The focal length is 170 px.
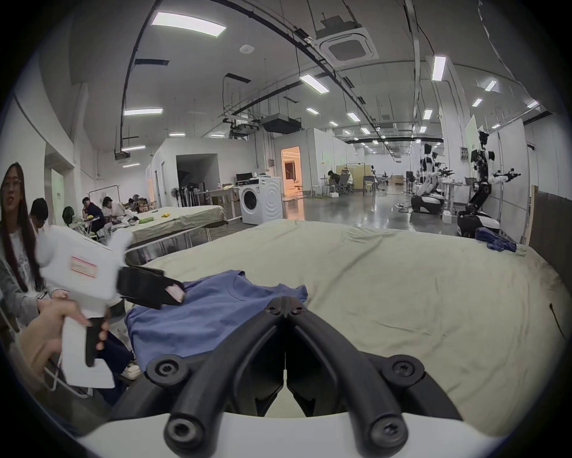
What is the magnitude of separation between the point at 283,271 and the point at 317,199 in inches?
230.01

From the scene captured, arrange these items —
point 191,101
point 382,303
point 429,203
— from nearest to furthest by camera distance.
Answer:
point 382,303, point 429,203, point 191,101

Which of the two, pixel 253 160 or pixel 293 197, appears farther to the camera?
pixel 253 160

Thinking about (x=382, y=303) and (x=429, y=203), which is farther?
(x=429, y=203)

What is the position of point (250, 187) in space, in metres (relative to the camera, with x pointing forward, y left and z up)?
(2.912, 0.629, 0.724)

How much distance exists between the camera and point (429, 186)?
2.865 m

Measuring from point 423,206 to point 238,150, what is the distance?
24.392 feet

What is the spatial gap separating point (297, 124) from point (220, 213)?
6.729m

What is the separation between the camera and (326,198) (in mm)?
6072

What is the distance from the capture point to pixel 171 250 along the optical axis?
2.463 metres

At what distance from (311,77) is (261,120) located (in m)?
3.576

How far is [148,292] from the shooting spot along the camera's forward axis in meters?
0.195

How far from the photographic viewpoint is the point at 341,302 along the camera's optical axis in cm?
38.2

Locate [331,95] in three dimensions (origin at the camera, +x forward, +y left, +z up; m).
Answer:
(5.354, -1.844, 5.356)

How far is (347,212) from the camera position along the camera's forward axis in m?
3.831

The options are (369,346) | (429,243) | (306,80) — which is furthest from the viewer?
(306,80)

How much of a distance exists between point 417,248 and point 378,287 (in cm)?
38.9

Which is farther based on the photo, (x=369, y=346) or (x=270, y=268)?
(x=270, y=268)

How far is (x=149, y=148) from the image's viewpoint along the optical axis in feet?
20.460

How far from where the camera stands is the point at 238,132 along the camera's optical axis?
22.667 ft

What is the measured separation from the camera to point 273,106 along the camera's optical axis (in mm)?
6342

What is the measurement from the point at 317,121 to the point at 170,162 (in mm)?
6618

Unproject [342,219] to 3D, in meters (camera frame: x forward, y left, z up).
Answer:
(3.250, -1.119, 0.195)
